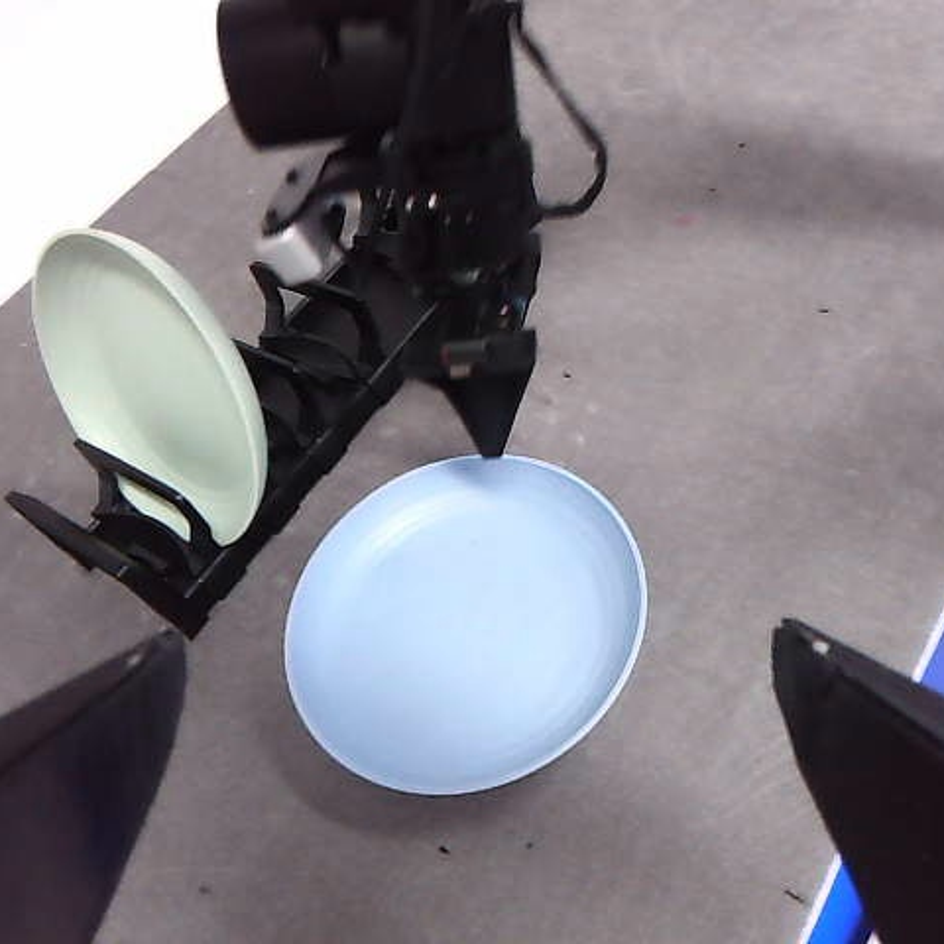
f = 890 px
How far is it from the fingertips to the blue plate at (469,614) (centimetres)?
Approx. 37.2 centimetres.
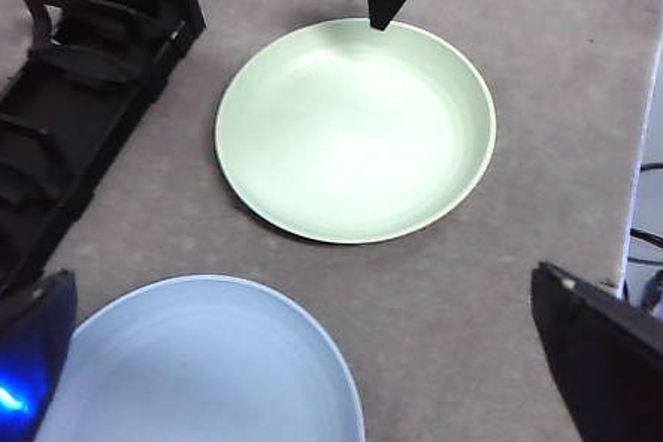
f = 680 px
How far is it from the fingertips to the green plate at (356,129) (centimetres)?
Approx. 38.4 centimetres.
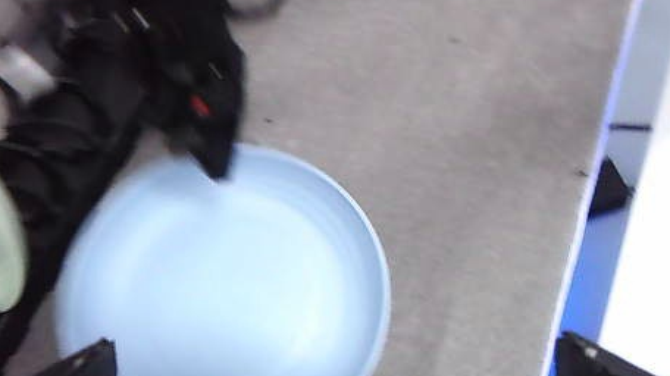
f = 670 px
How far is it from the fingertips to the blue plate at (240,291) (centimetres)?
Approx. 30.2 centimetres.
